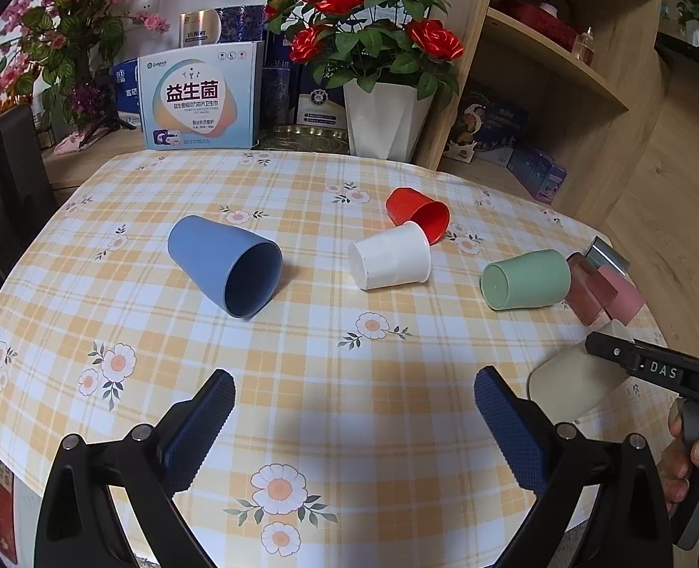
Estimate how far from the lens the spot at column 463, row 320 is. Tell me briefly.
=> Somewhere near 11.7 inches.
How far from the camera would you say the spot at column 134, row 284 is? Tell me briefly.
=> Approximately 10.0 inches.
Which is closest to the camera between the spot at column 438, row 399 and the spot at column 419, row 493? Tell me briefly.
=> That would be the spot at column 419, row 493.
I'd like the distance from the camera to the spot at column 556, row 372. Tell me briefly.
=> I'd say 8.6 inches.
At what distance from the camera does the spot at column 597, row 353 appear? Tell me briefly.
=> 6.9 inches, roughly.
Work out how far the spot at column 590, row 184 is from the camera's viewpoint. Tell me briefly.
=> That's 20.0 inches.
